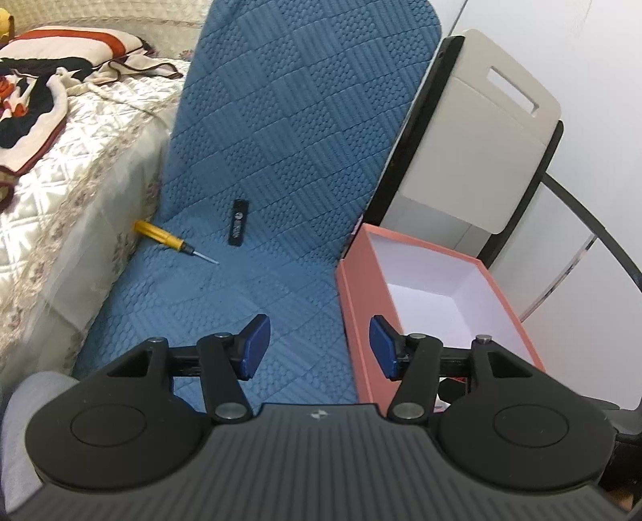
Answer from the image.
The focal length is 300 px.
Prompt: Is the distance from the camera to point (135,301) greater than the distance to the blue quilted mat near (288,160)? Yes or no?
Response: no

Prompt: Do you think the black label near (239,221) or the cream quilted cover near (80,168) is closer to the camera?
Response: cream quilted cover

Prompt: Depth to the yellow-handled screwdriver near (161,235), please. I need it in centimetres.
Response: 44.6

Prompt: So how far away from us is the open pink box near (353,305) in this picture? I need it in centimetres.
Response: 46.5

